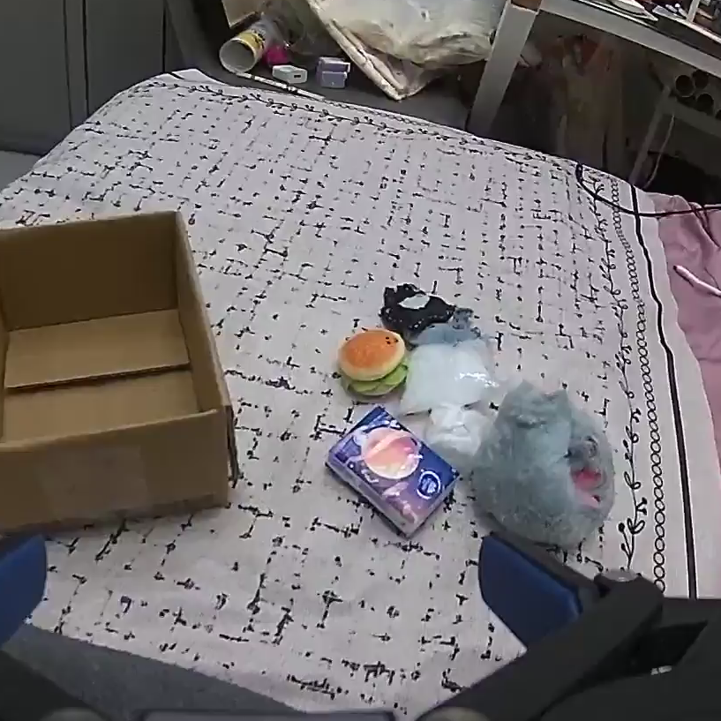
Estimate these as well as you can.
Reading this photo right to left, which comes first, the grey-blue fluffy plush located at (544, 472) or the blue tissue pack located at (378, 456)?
the grey-blue fluffy plush

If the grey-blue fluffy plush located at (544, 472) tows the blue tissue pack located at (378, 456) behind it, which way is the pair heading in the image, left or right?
right

